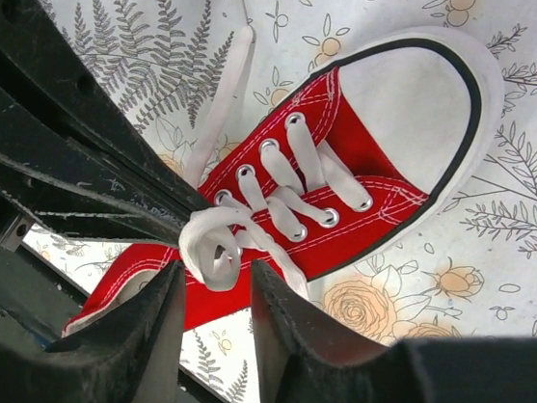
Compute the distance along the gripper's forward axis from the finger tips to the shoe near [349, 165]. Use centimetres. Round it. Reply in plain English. Along the tool axis, the shoe near [349, 165] sits beyond the tool tip by 6 cm.
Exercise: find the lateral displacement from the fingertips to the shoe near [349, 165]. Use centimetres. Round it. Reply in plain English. The lateral shift required before the jaws line up with the shoe near [349, 165] is 6 cm to the right.
